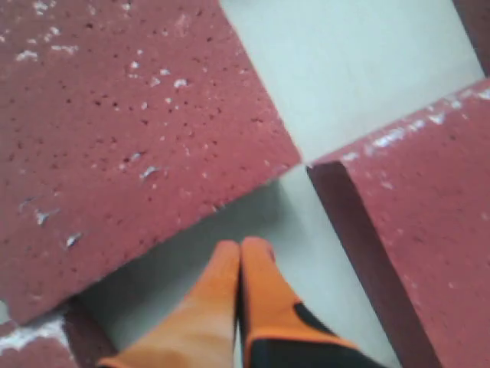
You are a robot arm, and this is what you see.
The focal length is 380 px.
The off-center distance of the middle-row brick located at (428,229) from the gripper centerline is 3 inches to the right.
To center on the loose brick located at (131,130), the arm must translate left.
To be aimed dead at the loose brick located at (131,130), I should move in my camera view up.
